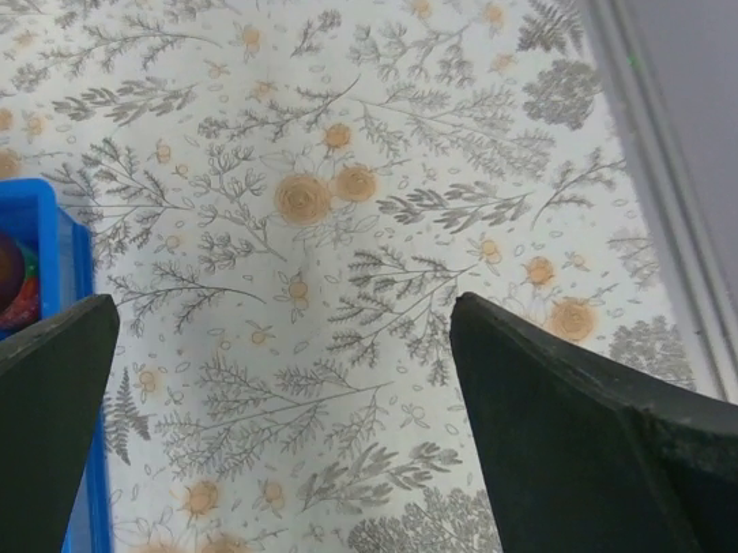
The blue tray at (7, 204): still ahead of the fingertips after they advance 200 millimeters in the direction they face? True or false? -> false
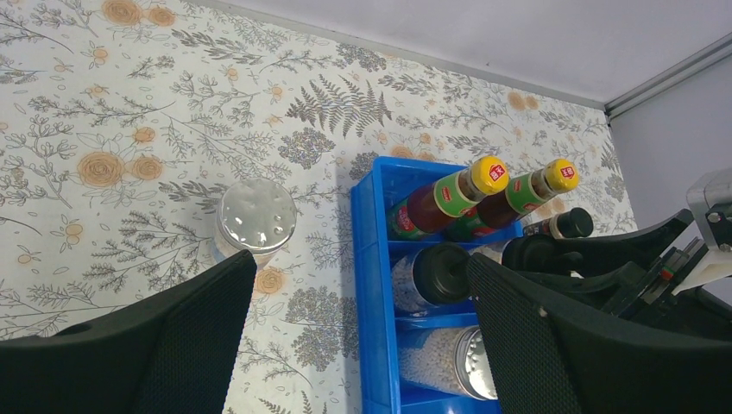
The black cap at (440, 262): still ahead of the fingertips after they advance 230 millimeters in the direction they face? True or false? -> false
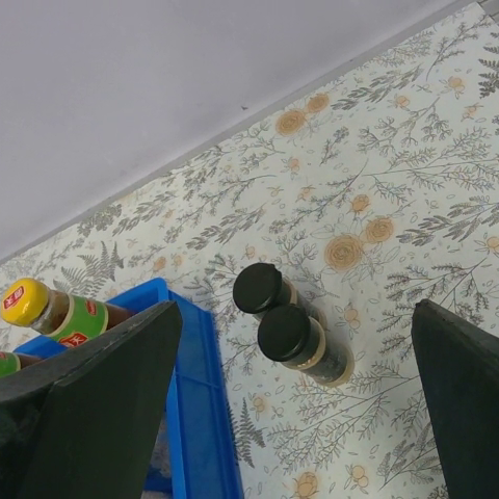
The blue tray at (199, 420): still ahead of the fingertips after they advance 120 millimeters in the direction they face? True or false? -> false
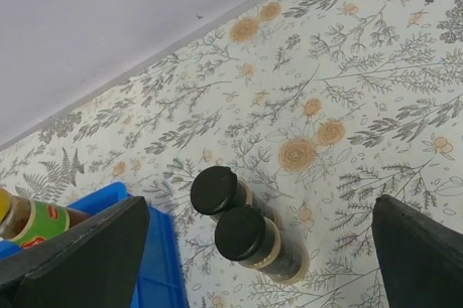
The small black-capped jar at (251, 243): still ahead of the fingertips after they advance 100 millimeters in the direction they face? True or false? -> false
